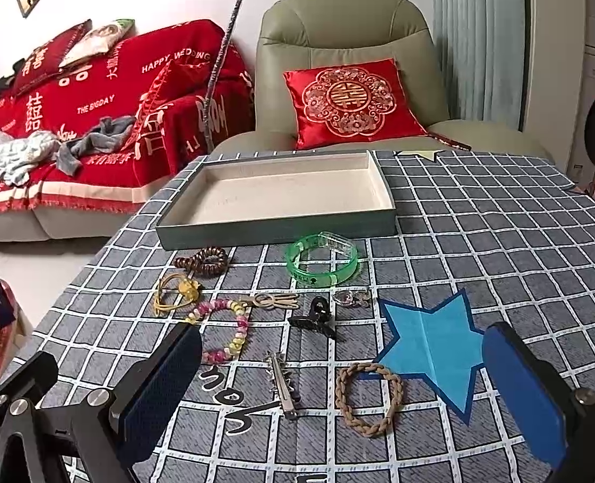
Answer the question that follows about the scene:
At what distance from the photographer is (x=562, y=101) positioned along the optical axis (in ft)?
2.851

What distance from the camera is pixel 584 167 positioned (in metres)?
1.214

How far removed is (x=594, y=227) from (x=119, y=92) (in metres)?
1.995

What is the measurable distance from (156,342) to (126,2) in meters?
2.200

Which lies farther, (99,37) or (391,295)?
(99,37)

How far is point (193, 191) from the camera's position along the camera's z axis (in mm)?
510

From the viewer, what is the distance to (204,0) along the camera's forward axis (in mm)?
1476

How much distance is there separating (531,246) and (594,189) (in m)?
1.346

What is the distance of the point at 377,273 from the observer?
326 millimetres

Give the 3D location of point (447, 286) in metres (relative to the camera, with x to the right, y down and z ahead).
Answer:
(0.143, 0.045, 0.296)

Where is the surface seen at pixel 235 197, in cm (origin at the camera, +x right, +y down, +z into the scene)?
(-9.5, -6.6, 49.9)

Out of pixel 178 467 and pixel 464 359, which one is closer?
pixel 178 467

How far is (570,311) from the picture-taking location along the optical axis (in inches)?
9.27

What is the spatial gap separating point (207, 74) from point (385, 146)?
0.965 meters

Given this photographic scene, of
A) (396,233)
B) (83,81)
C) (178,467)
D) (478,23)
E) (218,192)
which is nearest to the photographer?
(178,467)

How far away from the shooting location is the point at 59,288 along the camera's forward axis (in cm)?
124.6

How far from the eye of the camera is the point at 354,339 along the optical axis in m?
0.263

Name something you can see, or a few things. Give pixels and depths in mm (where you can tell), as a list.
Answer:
- silver hair clip [283, 383]: 227 mm
- blue star [431, 348]: 242 mm
- red cushion [349, 105]: 996 mm
- brown bead bracelet [203, 262]
- green bangle [323, 259]
- pink-yellow bead bracelet [227, 329]
